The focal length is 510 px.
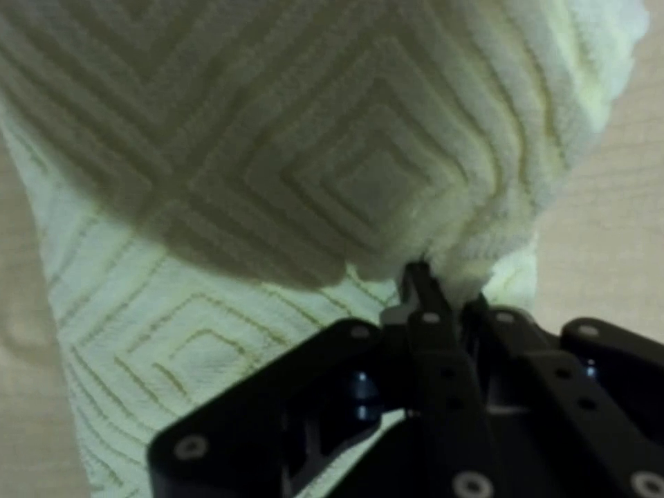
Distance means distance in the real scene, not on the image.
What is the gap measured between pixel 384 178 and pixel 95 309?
10.6 cm

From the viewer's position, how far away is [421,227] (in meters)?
0.154

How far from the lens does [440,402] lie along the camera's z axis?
0.088 m

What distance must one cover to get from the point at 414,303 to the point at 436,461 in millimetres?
71

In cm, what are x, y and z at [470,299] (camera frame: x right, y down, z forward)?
(4.0, 1.5, 14.5)

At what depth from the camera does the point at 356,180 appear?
0.502ft

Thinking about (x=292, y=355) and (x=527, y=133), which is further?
(x=527, y=133)

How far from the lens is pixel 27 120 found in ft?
0.504

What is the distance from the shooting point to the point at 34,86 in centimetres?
14.9

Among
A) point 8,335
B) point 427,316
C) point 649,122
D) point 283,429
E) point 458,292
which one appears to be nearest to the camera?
point 283,429

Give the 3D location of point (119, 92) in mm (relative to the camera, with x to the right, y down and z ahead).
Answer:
(-61, -45, 149)

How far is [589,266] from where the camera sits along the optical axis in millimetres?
190

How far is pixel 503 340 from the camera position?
0.118 metres

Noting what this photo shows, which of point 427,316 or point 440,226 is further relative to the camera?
point 440,226

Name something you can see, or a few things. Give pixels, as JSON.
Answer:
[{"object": "towel", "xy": [250, 180]}]

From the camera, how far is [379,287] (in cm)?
16.7

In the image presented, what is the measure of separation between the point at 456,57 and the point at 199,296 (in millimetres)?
108

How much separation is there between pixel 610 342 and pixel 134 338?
0.145 meters
